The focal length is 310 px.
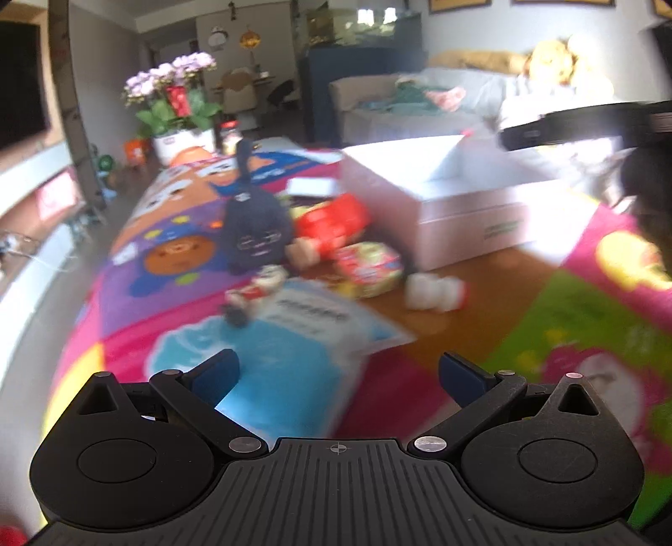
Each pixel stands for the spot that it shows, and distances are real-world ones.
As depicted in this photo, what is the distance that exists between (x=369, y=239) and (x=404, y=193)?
7.1 cm

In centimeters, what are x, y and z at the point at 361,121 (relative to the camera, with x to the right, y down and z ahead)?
(14.6, -91.1, 166.3)

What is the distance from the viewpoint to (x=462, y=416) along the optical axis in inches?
2.78

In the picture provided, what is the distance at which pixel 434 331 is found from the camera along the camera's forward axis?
21.6 centimetres

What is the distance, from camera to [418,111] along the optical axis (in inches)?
54.08

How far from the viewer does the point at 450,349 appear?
0.201 m

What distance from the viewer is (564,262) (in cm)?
26.4

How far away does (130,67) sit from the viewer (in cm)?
310.6

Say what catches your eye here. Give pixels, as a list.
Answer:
- blue-and-white packet (290, 336)

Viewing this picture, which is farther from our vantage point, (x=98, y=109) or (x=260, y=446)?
(x=98, y=109)

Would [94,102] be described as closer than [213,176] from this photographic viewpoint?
No

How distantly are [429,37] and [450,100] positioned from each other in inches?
38.25

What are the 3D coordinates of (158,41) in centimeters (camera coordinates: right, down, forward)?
(-316.7, -419.7, 367.3)

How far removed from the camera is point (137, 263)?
30.7 centimetres

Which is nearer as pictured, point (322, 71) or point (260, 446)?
point (260, 446)

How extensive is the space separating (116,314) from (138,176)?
11.196 ft

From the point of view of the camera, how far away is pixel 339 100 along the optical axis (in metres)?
1.830

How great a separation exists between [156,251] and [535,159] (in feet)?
3.288
